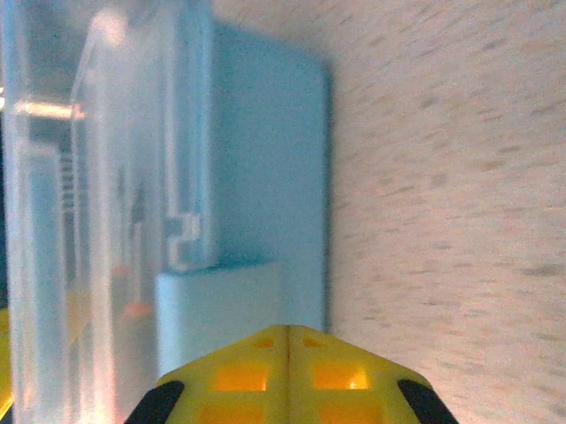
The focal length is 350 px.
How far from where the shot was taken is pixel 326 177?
0.181 metres

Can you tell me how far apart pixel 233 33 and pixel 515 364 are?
6.21 inches

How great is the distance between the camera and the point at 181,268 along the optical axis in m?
0.121

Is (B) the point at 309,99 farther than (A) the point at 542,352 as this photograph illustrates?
Yes

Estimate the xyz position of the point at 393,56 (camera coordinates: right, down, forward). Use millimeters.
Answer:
(48, -69, 150)

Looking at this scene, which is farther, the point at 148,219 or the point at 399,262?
the point at 399,262

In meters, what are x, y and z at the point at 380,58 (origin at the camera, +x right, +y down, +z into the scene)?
(0.043, -0.071, 0.155)

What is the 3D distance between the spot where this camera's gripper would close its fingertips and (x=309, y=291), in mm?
75

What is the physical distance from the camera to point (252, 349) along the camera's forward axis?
0.248 feet

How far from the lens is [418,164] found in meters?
0.142

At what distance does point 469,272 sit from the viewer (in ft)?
0.419

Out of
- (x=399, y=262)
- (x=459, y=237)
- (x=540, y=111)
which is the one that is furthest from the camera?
(x=399, y=262)

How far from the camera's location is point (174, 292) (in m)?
0.114

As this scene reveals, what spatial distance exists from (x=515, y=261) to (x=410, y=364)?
0.204 feet

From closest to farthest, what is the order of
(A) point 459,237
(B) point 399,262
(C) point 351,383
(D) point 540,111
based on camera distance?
(C) point 351,383 < (D) point 540,111 < (A) point 459,237 < (B) point 399,262

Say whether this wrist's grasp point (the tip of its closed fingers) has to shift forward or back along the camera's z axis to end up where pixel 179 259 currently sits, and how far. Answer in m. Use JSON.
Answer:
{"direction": "forward", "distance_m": 0.028}

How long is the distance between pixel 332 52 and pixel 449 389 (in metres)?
0.162

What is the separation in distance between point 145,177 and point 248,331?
0.070 meters

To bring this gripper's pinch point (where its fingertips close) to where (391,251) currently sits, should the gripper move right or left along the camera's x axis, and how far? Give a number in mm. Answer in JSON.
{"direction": "right", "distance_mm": 46}

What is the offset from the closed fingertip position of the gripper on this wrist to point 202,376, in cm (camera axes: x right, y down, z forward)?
(-1.7, -0.4, -2.8)

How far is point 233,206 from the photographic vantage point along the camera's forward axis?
0.132m

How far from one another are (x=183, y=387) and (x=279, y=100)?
0.384ft

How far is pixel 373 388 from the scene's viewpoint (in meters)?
0.061

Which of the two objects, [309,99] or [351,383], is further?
[309,99]

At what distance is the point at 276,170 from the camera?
14.7 cm

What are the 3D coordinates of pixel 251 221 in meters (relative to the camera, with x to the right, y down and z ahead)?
(-0.013, 0.002, 0.138)

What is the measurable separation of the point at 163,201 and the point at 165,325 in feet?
0.138
